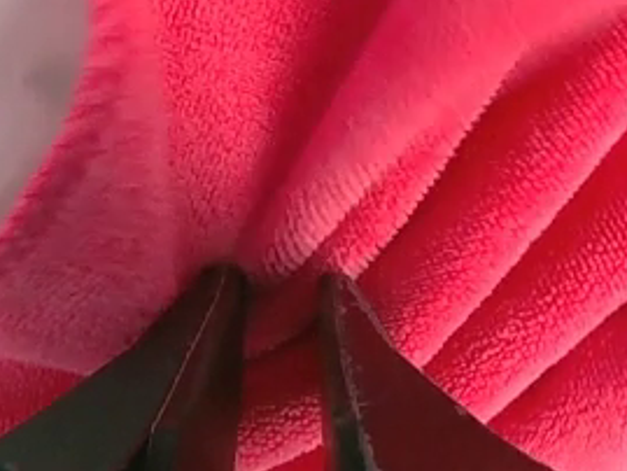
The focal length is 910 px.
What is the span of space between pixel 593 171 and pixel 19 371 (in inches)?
3.79

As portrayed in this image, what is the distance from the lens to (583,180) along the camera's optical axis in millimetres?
152

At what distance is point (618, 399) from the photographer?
17.9cm

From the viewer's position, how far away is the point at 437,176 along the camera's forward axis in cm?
13.8

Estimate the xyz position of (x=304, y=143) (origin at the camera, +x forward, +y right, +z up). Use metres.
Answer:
(0.129, -0.001, 0.013)

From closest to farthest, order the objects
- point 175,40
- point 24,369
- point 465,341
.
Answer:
point 175,40 → point 24,369 → point 465,341

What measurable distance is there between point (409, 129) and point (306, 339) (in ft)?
0.13

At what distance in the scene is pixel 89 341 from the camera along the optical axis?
5.25 inches

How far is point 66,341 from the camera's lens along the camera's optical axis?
132mm

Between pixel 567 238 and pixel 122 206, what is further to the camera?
pixel 567 238

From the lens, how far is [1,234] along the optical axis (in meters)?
0.12

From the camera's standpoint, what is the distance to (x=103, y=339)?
0.438ft

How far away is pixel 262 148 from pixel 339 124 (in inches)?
0.44

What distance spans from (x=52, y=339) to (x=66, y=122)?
0.03 m

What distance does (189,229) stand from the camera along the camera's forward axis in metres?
0.13

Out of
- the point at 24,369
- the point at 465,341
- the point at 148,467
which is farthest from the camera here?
the point at 465,341

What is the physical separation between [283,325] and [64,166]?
43 millimetres

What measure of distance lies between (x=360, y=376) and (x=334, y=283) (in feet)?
0.12

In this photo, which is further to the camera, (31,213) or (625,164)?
(625,164)

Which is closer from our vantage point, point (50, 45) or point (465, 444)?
point (465, 444)

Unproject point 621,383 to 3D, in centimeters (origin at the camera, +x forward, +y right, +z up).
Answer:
(17.8, 5.9, -2.8)

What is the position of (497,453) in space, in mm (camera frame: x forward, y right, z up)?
(79, 16, -18)

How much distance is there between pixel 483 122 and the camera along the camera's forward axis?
13.8 centimetres
